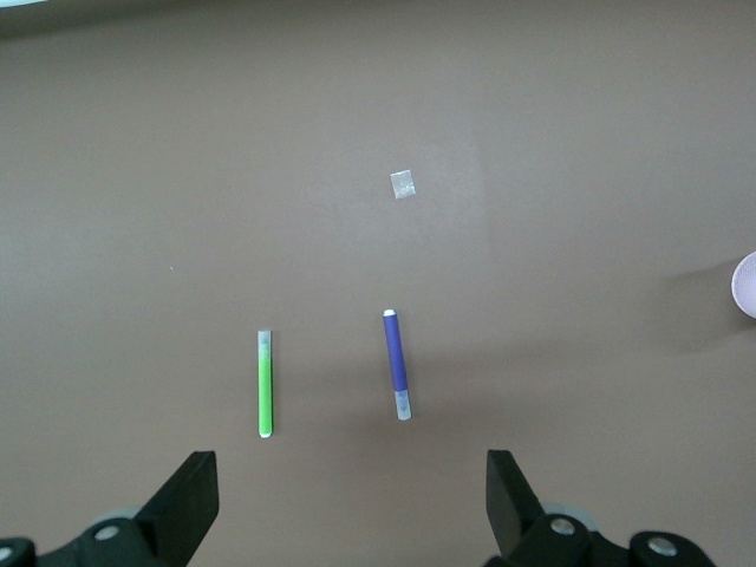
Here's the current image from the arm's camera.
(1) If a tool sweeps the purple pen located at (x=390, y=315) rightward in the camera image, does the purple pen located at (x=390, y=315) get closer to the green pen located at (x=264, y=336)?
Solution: no
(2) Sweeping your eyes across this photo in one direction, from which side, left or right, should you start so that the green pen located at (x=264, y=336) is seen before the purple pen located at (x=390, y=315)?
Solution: left
